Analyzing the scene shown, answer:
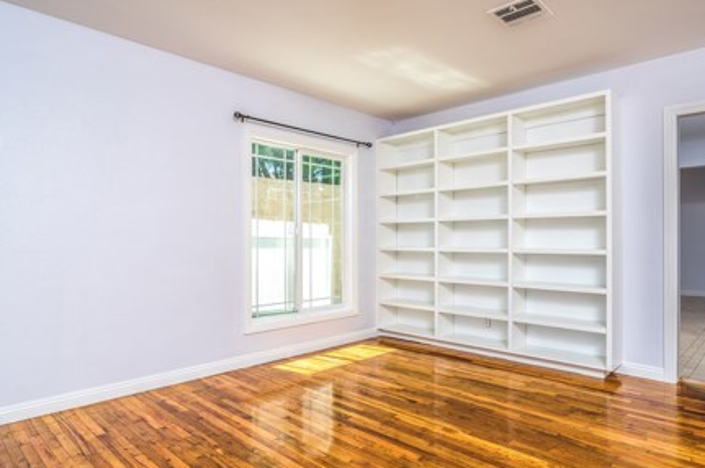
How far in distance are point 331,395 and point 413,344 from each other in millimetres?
1656

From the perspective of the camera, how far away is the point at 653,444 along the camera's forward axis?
2.09 meters

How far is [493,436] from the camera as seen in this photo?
2276 millimetres

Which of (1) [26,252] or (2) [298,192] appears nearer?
(1) [26,252]

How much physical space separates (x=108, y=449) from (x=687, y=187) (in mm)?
10642

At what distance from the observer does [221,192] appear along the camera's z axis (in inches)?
147

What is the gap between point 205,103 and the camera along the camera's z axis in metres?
3.64

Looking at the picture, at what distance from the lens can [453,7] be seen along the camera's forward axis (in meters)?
2.58

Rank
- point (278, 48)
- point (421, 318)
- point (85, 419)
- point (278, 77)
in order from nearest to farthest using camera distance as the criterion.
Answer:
point (85, 419) → point (278, 48) → point (278, 77) → point (421, 318)

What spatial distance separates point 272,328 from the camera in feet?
13.1

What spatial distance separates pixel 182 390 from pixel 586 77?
421cm

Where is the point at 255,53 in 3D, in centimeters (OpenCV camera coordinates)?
(-72, -139, 337)

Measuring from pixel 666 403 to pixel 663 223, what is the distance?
1375mm

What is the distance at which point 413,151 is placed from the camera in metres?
4.92

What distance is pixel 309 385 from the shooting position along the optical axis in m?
3.25

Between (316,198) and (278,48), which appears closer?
(278,48)

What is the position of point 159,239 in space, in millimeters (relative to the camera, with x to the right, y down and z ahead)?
(-1464, 53, 3374)

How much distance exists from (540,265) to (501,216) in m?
0.60

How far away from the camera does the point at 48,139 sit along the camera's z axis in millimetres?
2942

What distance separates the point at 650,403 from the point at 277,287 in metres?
3.23

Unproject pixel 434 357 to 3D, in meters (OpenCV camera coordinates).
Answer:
(0.81, 1.20, 3.95)

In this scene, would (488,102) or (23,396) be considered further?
(488,102)

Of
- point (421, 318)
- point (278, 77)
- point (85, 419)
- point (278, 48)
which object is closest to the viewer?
point (85, 419)
